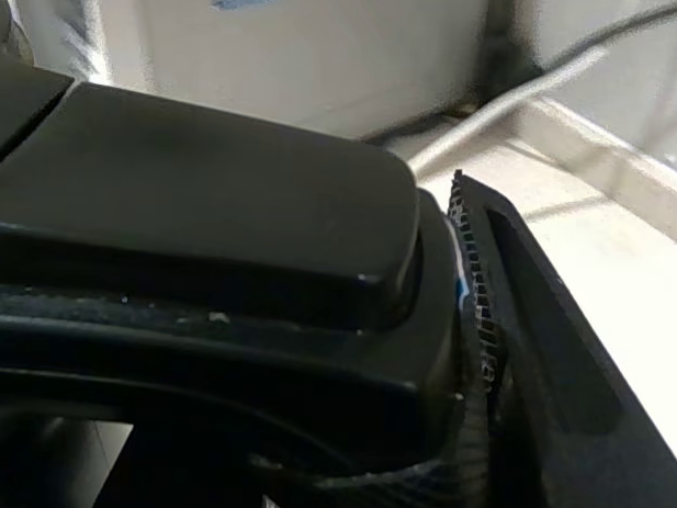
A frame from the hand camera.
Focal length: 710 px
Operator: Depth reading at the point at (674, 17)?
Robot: Estimated at 52 cm.
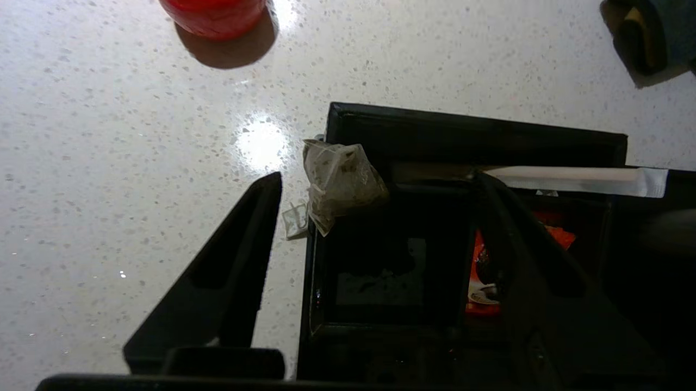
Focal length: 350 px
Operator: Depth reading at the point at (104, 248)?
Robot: Estimated at 22 cm.
